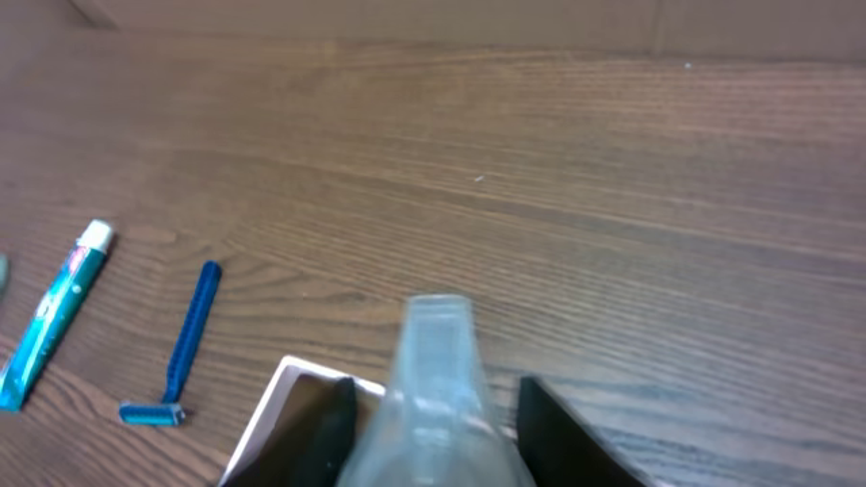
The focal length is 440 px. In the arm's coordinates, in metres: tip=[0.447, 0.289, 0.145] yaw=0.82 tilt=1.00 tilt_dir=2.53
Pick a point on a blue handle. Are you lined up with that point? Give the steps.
Blue handle: pixel (211, 272)
Going straight down, the gripper lands at: (495, 466)
Gap right in the picture ~ -0.197 m
Gap up in the picture ~ 0.129 m
Picture right, in the arm's axes = (cos(yaw), sin(yaw)) = (cos(0.82), sin(0.82)) = (0.682, 0.731)
Picture up, in the arm's axes = (-sin(yaw), cos(yaw)) = (-0.731, 0.682)
Move = gap right * picture right + gap up * picture up = -0.197 * (0.682, 0.731) + 0.129 * (-0.731, 0.682) = (-0.229, -0.056) m
New position = tip + move = (0.447, 0.289) + (-0.229, -0.056) = (0.218, 0.233) m
Distance to move = sqrt((-0.229)**2 + (-0.056)**2) = 0.236 m
Lined up (within 0.02 m)? 0.236 >= 0.02, so no
